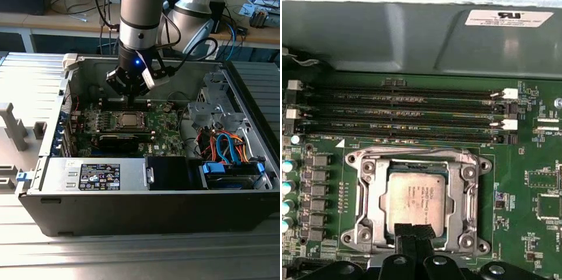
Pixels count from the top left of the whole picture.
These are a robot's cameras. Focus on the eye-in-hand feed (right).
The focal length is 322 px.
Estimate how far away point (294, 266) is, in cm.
21.8
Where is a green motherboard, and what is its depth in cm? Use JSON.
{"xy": [551, 172], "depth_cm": 22.3}
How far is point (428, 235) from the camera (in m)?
0.145
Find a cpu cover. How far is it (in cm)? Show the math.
Pixel: (413, 161)
Endpoints: (356, 198), (477, 203)
Size in pixels = √((477 − 356)² + (203 − 198)²) = 121 px
Actual size ≈ 8.3 cm
Distance from the camera = focal length × actual size / size in pixels = 322 × 8.3 / 121 = 22.1 cm
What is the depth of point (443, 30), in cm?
14.1
